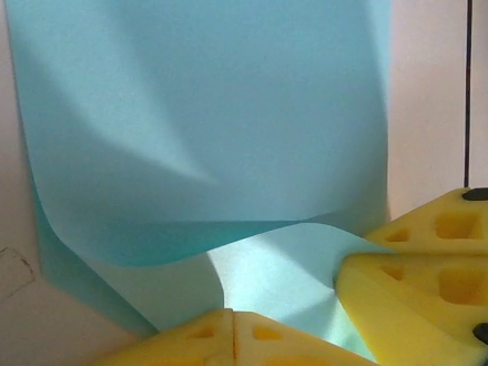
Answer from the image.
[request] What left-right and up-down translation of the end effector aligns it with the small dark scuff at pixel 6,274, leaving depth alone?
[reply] left by 1.4 inches, up by 1.1 inches
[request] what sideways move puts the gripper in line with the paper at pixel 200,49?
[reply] left by 0.2 inches
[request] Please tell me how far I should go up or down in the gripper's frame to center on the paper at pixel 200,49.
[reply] up by 2.2 inches
